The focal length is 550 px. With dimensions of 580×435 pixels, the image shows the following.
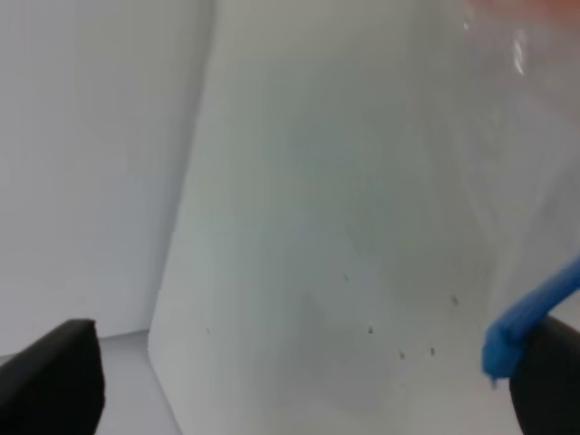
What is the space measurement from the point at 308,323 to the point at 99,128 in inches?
11.61

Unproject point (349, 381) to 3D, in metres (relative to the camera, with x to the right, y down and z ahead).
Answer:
(0.030, 0.083, 0.276)

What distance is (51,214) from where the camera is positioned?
1.778 ft

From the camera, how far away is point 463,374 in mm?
218

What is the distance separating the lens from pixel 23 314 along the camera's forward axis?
607 millimetres

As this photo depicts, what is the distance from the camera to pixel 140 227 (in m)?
0.564

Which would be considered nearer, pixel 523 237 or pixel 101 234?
pixel 523 237

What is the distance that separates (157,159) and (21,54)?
0.450 ft

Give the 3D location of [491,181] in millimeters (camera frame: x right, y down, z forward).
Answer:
(74, -12, 203)

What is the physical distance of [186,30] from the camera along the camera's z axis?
17.44 inches

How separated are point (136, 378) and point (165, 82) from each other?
10.98 inches

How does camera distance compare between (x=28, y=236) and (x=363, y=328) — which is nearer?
(x=363, y=328)

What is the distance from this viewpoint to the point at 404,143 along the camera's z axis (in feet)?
0.772

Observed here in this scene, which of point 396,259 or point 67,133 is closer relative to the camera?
point 396,259

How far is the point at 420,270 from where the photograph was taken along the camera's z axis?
231mm

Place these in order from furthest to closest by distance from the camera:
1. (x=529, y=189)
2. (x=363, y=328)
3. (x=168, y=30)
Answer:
(x=168, y=30) > (x=363, y=328) > (x=529, y=189)

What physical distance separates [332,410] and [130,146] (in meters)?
0.317

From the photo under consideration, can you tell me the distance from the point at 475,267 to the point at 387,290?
4.8 cm

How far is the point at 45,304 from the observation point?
60.4 centimetres

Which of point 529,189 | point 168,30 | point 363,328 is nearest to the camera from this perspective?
point 529,189

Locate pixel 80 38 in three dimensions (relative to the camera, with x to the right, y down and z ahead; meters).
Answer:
(-0.168, -0.141, 0.448)

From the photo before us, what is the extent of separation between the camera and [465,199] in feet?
0.697

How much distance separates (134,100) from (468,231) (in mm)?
348
